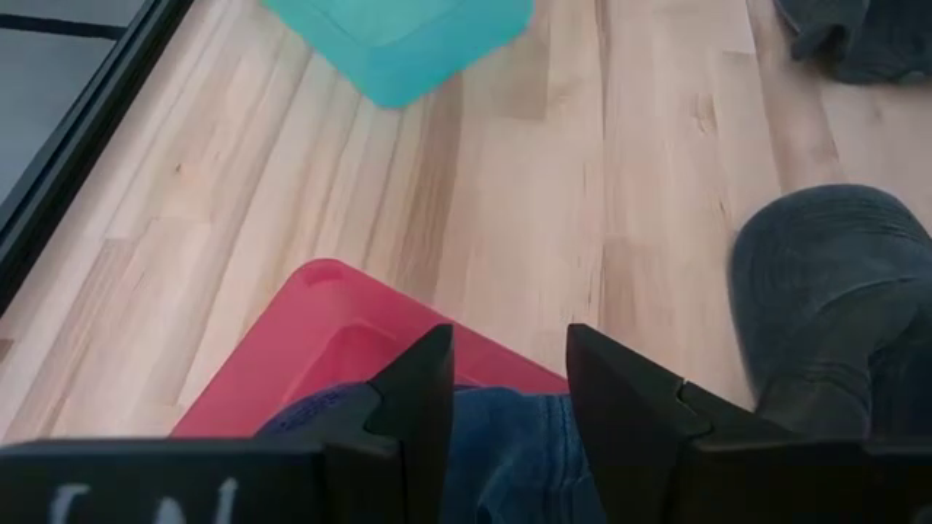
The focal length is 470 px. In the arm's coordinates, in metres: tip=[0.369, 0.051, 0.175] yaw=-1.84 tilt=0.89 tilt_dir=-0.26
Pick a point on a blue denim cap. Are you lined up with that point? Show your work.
Blue denim cap: at (508, 451)
Going straight down, the gripper lands at: (502, 413)
Gap right in the picture ~ 0.002 m
Gap up in the picture ~ -0.012 m
Picture right, in the arm's axes = (cos(yaw), sin(yaw)) = (cos(-1.84), sin(-1.84)) = (-0.266, -0.964)
Picture up, in the arm's axes = (-sin(yaw), cos(yaw)) = (0.964, -0.266)
Move = gap right * picture right + gap up * picture up = 0.002 * (-0.266, -0.964) + (-0.012) * (0.964, -0.266) = (-0.012, 0.001) m
Goal = tip + move = (0.369, 0.051) + (-0.012, 0.001) = (0.357, 0.052) m
Distance to move = sqrt((-0.012)**2 + 0.001**2) = 0.012 m
Lined up (within 0.02 m)? 0.012 < 0.02, so yes
